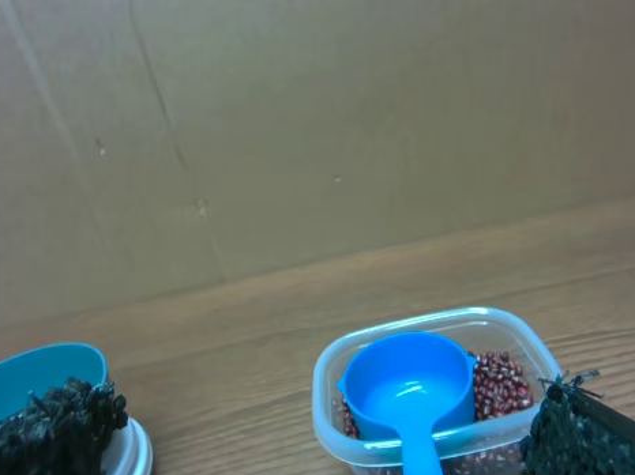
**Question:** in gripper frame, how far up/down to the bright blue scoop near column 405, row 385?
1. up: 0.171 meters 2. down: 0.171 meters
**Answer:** 2

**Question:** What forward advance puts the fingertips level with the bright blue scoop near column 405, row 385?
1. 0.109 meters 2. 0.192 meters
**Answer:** 2

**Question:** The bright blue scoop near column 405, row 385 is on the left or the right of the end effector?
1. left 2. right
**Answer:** 2

